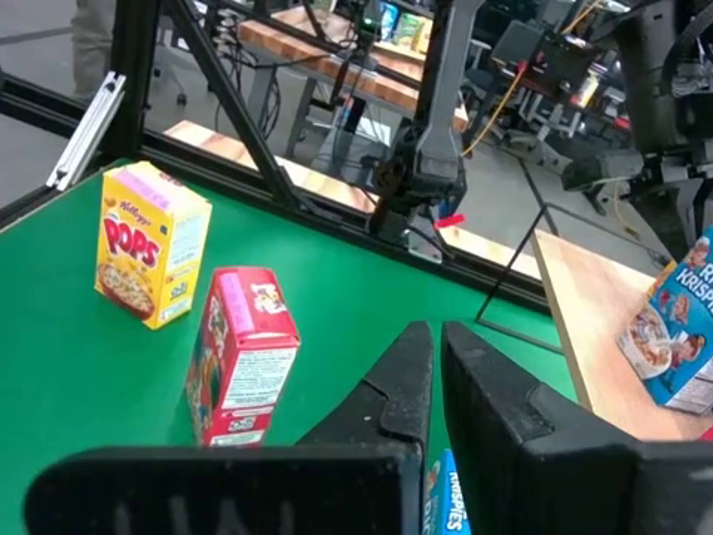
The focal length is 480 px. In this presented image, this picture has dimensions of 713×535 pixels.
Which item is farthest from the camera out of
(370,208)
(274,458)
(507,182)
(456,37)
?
(507,182)

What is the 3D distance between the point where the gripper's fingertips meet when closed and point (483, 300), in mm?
579

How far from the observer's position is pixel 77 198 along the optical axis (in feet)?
1.819

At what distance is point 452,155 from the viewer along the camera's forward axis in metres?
0.602

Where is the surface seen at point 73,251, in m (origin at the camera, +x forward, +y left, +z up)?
(0.483, 0.269, 0.015)

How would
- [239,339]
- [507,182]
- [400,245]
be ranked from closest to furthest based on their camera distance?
1. [239,339]
2. [400,245]
3. [507,182]

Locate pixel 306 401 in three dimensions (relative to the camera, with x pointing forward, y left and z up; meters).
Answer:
(0.427, 0.042, -0.117)

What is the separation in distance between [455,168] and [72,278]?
430mm

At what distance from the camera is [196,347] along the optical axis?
0.368 m

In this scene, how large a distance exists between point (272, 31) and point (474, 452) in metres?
1.730

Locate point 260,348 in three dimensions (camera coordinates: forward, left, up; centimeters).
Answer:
(29.8, 5.7, -4.9)

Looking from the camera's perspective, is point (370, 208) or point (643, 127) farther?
point (370, 208)

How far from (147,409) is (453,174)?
425 millimetres

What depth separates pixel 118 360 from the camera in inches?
15.76

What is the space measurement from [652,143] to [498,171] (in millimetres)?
3825

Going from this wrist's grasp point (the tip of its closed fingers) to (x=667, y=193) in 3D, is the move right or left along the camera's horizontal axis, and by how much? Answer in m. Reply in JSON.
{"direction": "right", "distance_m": 0.218}

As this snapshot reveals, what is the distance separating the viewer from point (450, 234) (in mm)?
797

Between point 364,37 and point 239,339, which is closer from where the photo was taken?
point 239,339

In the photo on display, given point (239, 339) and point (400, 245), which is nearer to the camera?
point (239, 339)

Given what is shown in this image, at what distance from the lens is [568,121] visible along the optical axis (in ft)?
13.381

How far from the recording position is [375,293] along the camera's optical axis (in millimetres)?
593

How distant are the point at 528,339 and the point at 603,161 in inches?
13.60

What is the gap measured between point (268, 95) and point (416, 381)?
1.731 meters

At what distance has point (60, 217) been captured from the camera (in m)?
0.518

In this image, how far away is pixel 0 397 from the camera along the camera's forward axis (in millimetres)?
347

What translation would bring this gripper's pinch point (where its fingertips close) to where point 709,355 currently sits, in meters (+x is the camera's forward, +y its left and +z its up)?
(0.206, -0.225, -0.043)

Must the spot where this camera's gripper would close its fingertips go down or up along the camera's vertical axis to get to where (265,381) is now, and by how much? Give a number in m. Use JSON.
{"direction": "down", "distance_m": 0.055}
